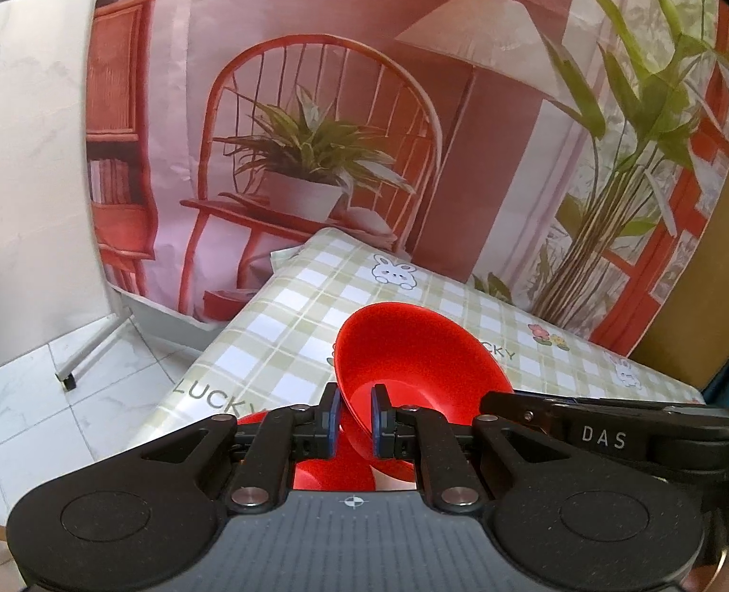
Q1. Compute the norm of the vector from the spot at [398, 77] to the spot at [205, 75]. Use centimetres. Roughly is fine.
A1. 32

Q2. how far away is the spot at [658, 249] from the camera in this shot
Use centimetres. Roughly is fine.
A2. 48

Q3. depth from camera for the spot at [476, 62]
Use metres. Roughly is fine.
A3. 0.41

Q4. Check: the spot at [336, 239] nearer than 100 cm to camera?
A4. yes

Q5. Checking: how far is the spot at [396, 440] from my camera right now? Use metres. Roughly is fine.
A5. 0.10

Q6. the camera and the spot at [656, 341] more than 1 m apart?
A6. no

